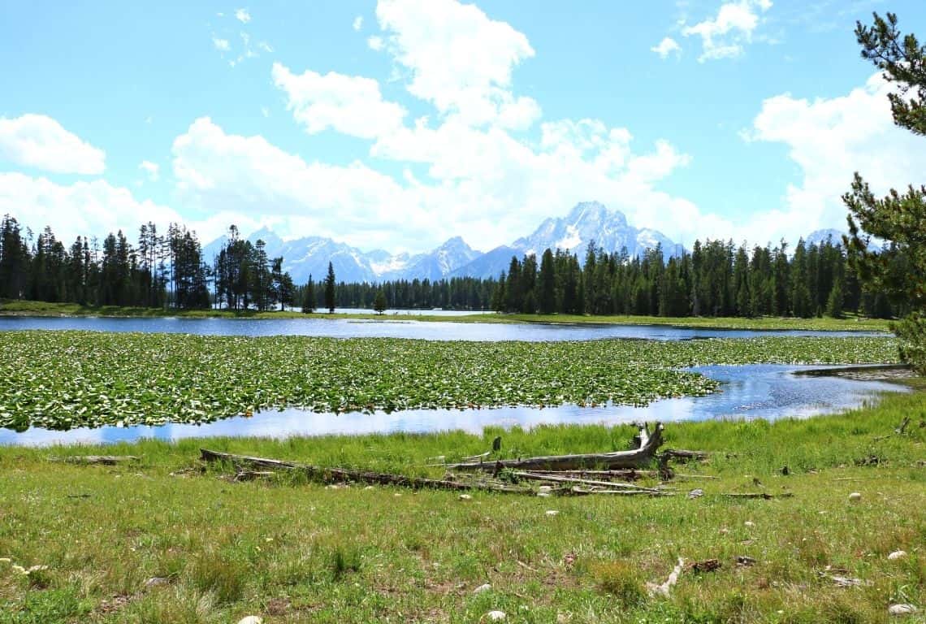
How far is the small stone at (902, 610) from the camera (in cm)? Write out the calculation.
Edges: (887, 610), (917, 610)
Physical size ≈ 30.3 cm
Size in pixels = 917 − 887 = 30 px
Focal length ≈ 560 px
Distance = focal length × physical size ÷ size in pixels = 560 × 30.3 ÷ 30 = 565.6 cm
